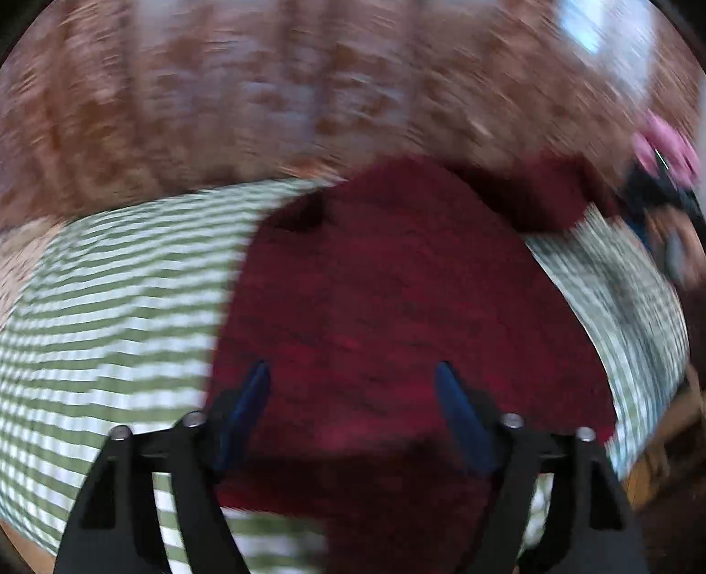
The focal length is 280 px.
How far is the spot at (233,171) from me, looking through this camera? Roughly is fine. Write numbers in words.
Forty-five centimetres.
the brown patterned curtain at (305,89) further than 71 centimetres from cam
Nope.
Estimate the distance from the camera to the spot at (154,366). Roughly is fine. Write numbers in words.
Nineteen centimetres.
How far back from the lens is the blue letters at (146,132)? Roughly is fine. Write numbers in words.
Not visible.
